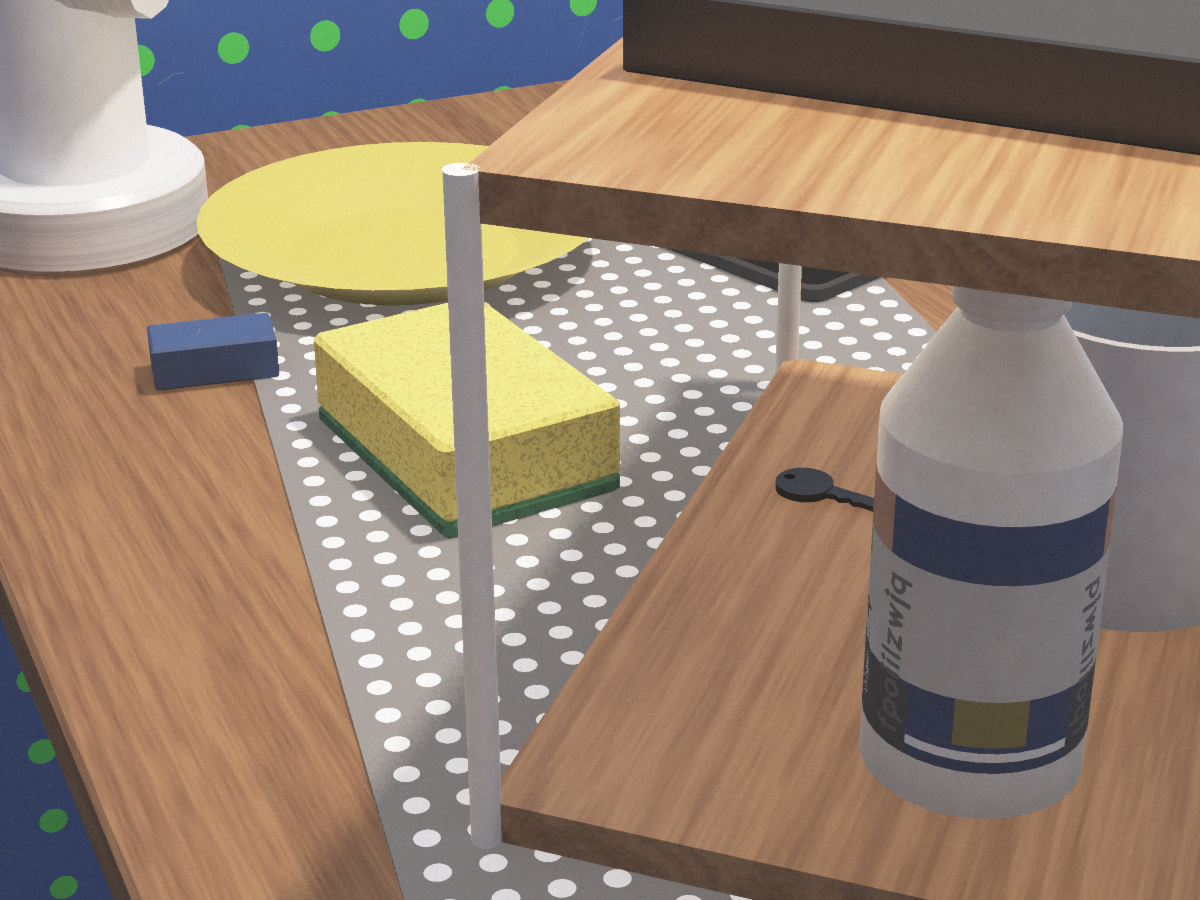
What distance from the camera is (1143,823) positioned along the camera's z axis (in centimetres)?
57.1

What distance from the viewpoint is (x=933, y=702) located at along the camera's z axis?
56.1 centimetres

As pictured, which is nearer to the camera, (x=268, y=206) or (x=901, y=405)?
(x=901, y=405)

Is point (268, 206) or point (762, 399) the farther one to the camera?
point (268, 206)

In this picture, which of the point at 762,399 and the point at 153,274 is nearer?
the point at 762,399

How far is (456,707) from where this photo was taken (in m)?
0.645

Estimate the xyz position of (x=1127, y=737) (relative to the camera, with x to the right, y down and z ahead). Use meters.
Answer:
(0.151, 0.082, 0.606)

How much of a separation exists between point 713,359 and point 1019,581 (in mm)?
339

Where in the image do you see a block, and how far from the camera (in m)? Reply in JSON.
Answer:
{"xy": [213, 351], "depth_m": 0.839}

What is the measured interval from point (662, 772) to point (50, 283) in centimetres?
46.7

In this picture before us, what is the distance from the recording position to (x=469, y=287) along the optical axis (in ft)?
1.660

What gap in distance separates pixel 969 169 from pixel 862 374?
329 mm

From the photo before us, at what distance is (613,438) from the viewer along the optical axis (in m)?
0.754

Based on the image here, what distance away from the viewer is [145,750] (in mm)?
628

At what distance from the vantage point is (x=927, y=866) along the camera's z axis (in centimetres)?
55.5

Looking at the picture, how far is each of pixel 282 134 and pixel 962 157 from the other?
67.4cm

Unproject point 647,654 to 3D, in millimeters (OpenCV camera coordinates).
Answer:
(15, 63, 646)

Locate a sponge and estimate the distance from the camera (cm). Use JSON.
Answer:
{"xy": [411, 415], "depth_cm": 73.9}

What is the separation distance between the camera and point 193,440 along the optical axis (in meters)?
0.806
